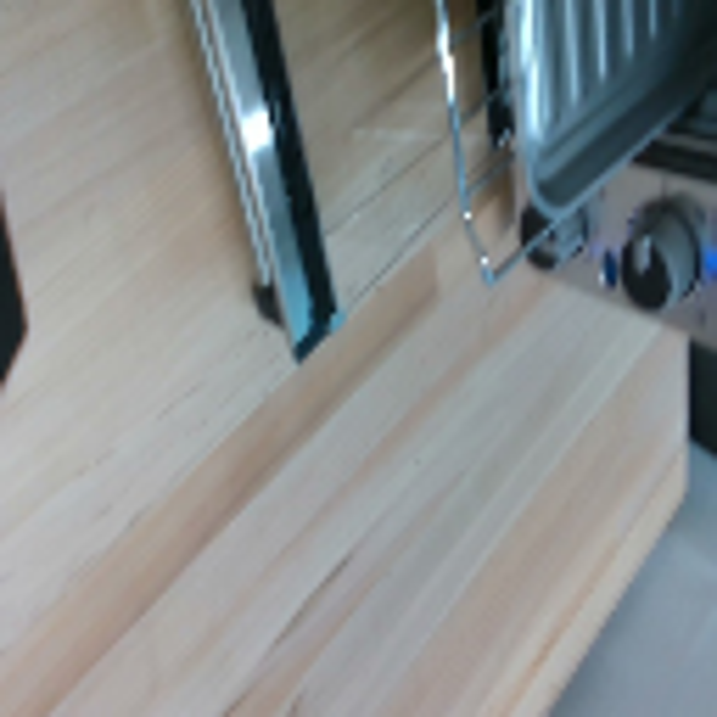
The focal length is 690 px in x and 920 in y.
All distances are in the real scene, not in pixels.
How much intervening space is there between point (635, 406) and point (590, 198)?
28.4cm

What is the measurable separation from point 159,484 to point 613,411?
41.6 centimetres

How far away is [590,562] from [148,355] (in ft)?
1.514

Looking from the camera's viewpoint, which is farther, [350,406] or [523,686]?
[523,686]

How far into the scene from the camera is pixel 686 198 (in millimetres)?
350

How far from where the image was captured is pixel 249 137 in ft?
0.949

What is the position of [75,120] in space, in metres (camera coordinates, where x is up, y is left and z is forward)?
(0.072, 0.116, 0.286)

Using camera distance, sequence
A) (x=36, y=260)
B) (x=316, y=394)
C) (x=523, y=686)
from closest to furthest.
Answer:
(x=36, y=260) < (x=316, y=394) < (x=523, y=686)

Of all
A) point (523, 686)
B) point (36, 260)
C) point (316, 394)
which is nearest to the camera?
point (36, 260)

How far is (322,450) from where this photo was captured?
0.406 m

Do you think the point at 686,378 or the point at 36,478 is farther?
the point at 686,378

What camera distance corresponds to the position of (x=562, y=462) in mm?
573

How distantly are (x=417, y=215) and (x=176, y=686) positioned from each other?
0.241 metres

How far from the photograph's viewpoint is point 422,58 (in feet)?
1.295

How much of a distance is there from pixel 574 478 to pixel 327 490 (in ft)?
0.877

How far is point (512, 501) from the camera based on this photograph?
53.9 cm

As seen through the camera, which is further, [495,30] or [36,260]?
[495,30]

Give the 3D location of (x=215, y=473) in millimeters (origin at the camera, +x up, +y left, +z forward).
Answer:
(-46, 75, 363)

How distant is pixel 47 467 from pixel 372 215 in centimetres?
19.5

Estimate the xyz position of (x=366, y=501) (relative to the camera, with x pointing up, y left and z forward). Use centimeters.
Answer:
(-6.9, -0.5, 43.7)

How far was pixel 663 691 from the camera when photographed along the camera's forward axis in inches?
26.78

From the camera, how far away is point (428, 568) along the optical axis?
490 mm

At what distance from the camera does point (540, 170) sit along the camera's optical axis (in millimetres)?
315
